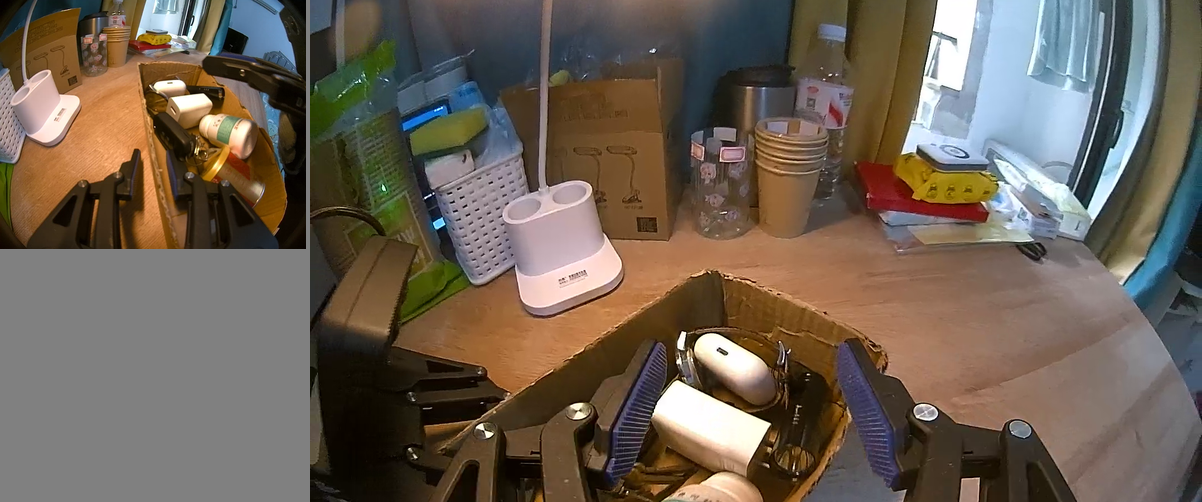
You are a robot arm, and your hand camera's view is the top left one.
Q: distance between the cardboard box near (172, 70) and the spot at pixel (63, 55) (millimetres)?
I get 210 millimetres.
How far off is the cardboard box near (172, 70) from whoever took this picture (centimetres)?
It's roughly 18.5 centimetres from the lens.
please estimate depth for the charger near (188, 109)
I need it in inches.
Roughly 5.2 inches from the viewpoint.
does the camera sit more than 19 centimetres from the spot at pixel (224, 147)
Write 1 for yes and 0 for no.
0
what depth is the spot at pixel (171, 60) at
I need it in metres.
The camera is 0.368 metres from the spot at pixel (171, 60).
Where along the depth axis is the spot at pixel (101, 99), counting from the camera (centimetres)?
19.6 centimetres.
